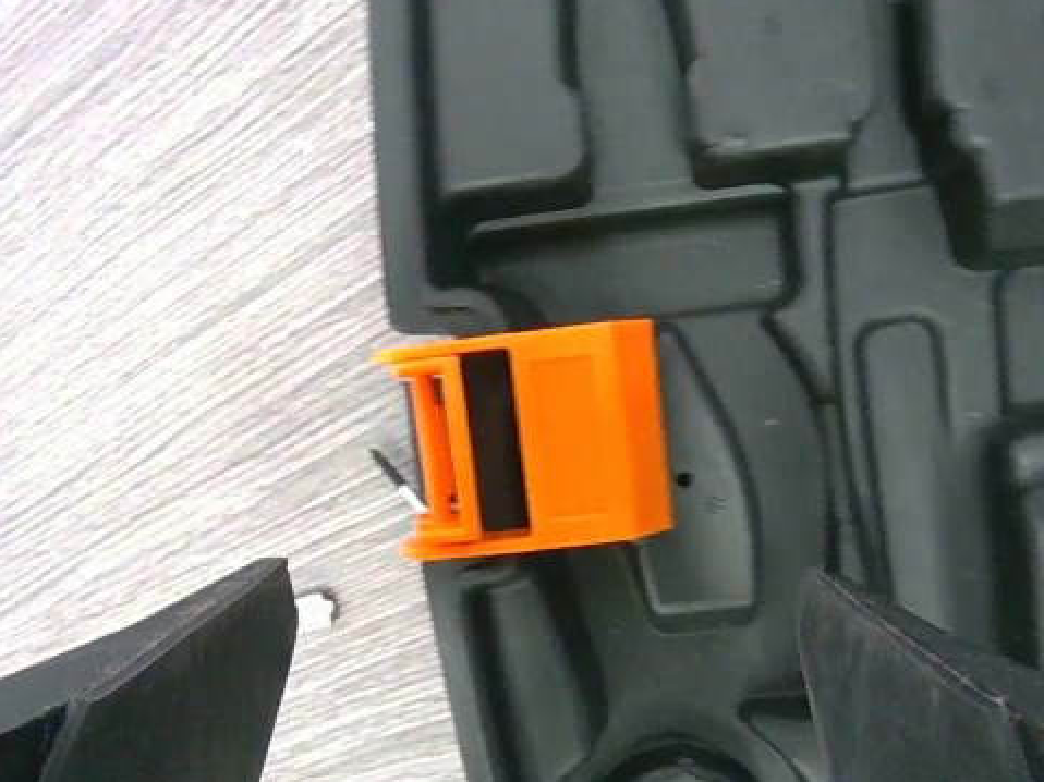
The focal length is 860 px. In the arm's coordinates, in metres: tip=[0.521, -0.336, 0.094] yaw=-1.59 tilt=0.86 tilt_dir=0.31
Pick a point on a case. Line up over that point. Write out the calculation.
Case: at (883, 284)
Where the gripper would land: (592, 556)
Error right in the image ≈ 0.054 m
Error up in the image ≈ 0.055 m
Image right, in the arm's axes = (cos(yaw), sin(yaw)) = (cos(-1.59), sin(-1.59)) = (-0.019, -1.000)
Image up, in the arm's axes = (-sin(yaw), cos(yaw)) = (1.000, -0.019)
Move = error right × image right + error up × image up = 0.054 × (-0.019, -1.000) + 0.055 × (1.000, -0.019) = (0.054, -0.055) m
Goal = tip + move = (0.521, -0.336) + (0.054, -0.055) = (0.575, -0.391) m
Distance to move = √(0.054² + (-0.055)²) = 0.077 m
Lined up before moving (within 0.02 m)? 0.077 ≥ 0.02, so no
